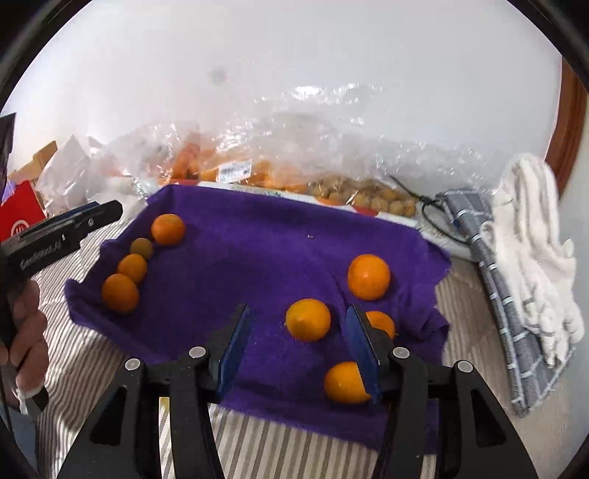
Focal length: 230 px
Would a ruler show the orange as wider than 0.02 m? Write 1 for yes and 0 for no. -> 1
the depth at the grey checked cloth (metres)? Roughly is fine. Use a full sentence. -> The grey checked cloth sits 0.21 m from the camera.
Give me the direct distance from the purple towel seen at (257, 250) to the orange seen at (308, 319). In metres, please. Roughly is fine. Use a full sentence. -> The real-world distance between the purple towel and the orange is approximately 0.11 m.
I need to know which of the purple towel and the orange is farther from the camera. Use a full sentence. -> For the purple towel versus the orange, the deeper object is the purple towel.
